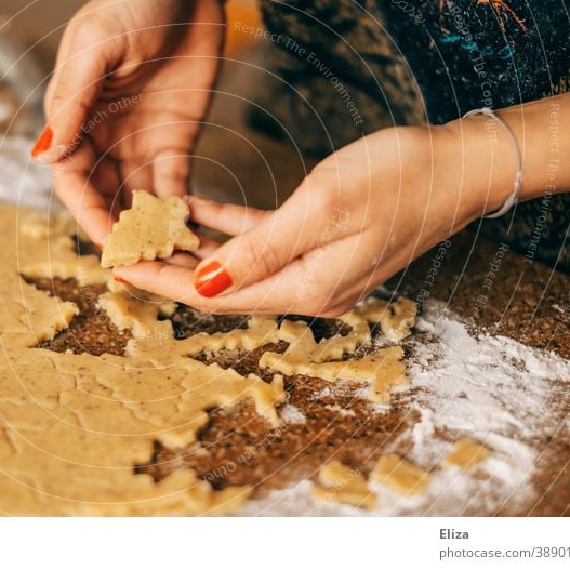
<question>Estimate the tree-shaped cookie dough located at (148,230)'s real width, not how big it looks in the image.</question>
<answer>Around 4.3 cm.</answer>
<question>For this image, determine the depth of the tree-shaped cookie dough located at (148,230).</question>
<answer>Around 55.9 cm.</answer>
